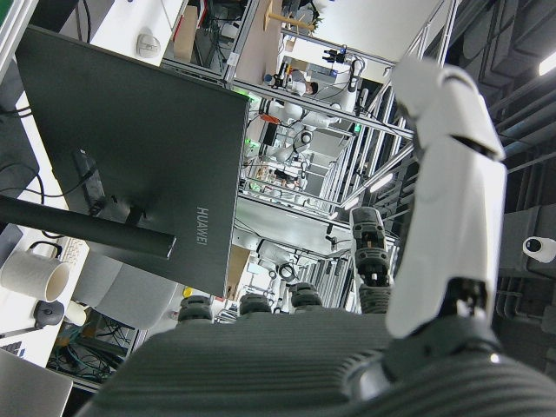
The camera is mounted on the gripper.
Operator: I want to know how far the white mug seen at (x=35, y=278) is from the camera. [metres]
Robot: Around 0.773 m.
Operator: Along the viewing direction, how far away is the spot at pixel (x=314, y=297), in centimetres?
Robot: 24.7 cm, roughly.
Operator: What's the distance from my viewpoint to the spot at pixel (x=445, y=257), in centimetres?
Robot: Its depth is about 12.5 cm.
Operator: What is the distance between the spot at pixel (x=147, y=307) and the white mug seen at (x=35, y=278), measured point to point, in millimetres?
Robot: Estimated: 956 mm.
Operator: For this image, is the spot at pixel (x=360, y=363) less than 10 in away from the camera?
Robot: Yes
